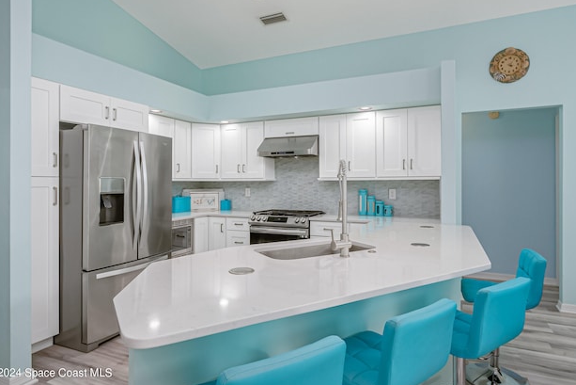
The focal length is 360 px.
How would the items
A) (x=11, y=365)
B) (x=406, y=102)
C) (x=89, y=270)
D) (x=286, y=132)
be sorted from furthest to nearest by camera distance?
(x=286, y=132), (x=406, y=102), (x=89, y=270), (x=11, y=365)

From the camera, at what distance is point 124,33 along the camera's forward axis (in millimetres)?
4304

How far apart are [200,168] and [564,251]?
444 cm

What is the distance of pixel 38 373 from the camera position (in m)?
2.60

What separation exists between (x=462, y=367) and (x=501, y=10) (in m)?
3.80

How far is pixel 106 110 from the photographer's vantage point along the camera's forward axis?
3352 mm

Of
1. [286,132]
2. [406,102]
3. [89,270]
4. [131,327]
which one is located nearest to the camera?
[131,327]

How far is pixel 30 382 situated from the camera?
2.47 meters

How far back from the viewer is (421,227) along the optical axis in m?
3.37

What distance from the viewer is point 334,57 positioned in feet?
15.6

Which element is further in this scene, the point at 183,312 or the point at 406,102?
the point at 406,102

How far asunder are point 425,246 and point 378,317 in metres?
0.70

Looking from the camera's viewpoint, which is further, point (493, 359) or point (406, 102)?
point (406, 102)

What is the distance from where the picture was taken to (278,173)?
5221mm

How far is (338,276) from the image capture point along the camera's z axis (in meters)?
1.58

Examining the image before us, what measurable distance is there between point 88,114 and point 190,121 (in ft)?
6.02

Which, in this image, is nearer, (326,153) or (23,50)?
(23,50)

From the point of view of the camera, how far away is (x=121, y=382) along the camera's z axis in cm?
246

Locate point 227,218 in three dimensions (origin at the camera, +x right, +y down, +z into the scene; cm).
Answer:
(-80, 35, 473)

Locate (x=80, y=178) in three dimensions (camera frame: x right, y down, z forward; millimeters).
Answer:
(-1696, -115, 2914)

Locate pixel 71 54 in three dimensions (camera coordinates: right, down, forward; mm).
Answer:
(-1890, -1209, 3113)

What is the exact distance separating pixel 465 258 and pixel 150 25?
15.0ft

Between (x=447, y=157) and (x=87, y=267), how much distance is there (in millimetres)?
3537
